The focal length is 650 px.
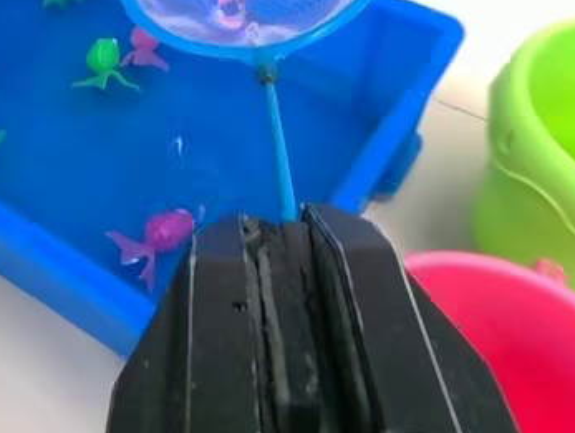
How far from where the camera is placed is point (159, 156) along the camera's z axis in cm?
30.8

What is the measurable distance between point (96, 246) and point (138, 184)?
0.115ft

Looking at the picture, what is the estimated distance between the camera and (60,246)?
22.3 cm

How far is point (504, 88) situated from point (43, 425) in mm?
214

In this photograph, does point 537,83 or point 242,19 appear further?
point 537,83

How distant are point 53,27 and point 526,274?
0.944ft

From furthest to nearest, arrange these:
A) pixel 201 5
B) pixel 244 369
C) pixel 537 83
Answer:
pixel 537 83 → pixel 201 5 → pixel 244 369

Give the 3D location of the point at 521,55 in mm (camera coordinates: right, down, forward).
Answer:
(87, -60, 244)

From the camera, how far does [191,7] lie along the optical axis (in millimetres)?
183

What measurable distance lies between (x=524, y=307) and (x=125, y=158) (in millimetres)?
192

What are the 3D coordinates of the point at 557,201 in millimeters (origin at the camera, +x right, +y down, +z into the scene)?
(90, -5, 221)

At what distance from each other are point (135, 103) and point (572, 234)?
0.693 ft

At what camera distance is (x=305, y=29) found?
17.7 cm

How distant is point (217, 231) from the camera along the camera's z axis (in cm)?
8.0

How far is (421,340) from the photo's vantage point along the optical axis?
0.214ft

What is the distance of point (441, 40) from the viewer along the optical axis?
0.284m

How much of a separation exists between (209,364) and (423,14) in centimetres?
26.2

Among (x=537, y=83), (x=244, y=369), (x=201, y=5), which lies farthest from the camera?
(x=537, y=83)

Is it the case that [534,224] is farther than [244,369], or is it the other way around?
[534,224]

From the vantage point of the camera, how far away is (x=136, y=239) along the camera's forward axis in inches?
11.22

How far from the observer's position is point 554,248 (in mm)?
239

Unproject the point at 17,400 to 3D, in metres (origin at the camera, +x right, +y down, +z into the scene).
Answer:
(-0.106, 0.072, 0.250)

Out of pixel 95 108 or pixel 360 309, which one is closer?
pixel 360 309
